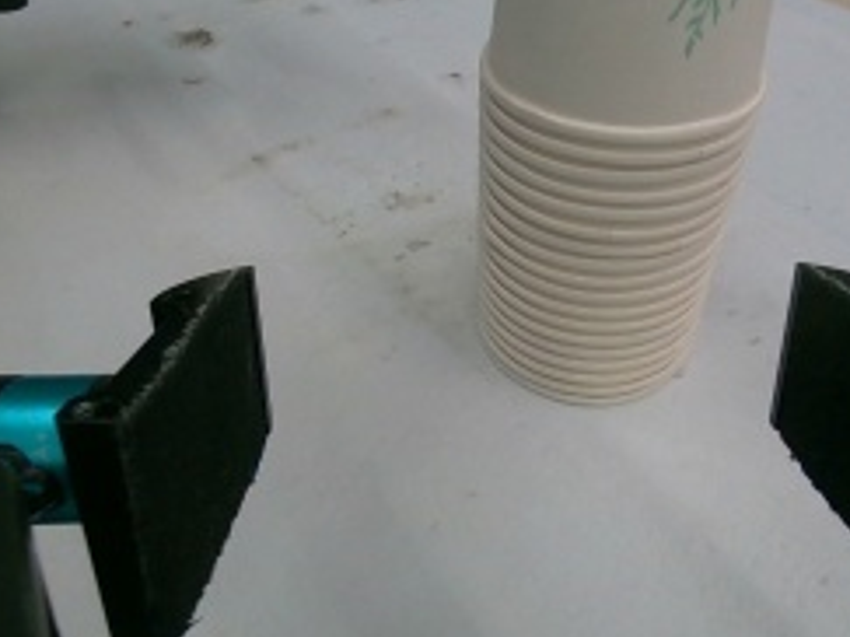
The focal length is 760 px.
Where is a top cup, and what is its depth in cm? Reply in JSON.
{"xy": [627, 15], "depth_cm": 15.6}
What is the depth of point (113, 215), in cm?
31.0
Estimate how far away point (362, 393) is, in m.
0.24
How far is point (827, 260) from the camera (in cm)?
28.5
